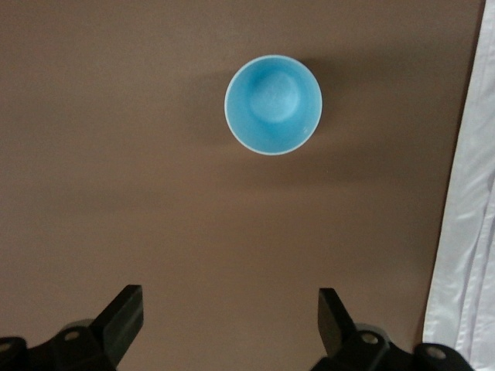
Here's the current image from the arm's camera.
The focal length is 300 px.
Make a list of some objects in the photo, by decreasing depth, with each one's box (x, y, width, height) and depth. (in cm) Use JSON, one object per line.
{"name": "white fabric", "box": [423, 0, 72, 371], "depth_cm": 38.9}
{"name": "light blue cup", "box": [224, 55, 98, 100], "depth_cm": 31.2}

